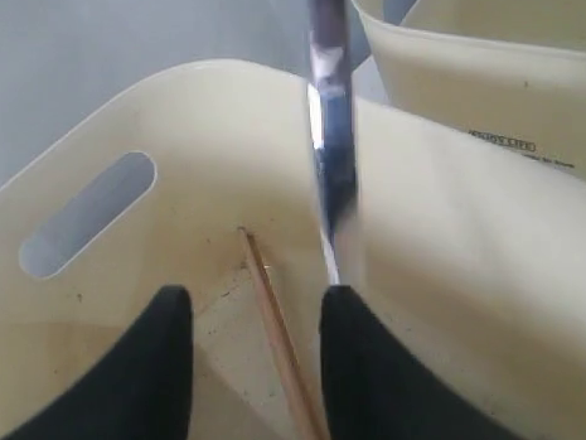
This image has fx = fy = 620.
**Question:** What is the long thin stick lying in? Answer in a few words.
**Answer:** A plastic bin with a handle hole

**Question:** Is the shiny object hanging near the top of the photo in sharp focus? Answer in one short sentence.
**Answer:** No, the shiny object looks blurry.

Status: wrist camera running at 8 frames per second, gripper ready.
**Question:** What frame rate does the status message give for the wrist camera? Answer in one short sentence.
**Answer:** The wrist camera is running at 8 frames per second.

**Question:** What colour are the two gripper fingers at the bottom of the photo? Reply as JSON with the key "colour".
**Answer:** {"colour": "black"}

**Question:** Report the depth value at point 86,272. Report lengths in mm. Number only.
**Answer:** 307

